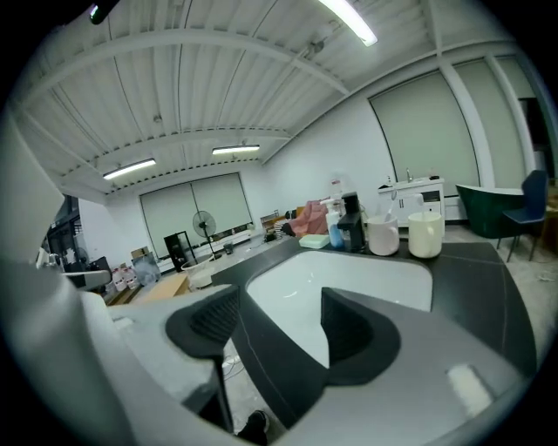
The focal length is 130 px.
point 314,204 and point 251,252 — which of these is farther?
point 251,252

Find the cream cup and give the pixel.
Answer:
[425, 236]

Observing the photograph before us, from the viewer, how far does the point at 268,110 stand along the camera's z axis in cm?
221.4

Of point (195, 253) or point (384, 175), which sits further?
point (195, 253)

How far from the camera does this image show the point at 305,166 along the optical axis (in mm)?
3525

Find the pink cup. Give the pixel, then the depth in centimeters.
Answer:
(381, 236), 29.3 centimeters

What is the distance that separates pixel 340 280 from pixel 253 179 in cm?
511.5

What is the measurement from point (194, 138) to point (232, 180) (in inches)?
100.58

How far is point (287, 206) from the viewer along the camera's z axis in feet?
15.308

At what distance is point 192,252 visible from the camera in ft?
11.324

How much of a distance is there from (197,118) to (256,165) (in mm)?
3287

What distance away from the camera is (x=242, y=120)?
7.560ft

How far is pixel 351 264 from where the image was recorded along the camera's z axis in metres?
0.333

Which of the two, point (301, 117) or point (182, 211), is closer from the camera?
point (301, 117)

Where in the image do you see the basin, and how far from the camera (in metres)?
(349, 280), 0.279 metres

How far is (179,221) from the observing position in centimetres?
361.0

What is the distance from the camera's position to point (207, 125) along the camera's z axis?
2.020 meters

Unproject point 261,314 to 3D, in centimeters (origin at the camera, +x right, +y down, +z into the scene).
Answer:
(-4.1, 19.3, 24.8)

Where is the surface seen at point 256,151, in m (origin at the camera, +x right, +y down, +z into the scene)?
(-0.822, -2.482, 4.105)

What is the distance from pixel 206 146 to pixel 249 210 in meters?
2.629
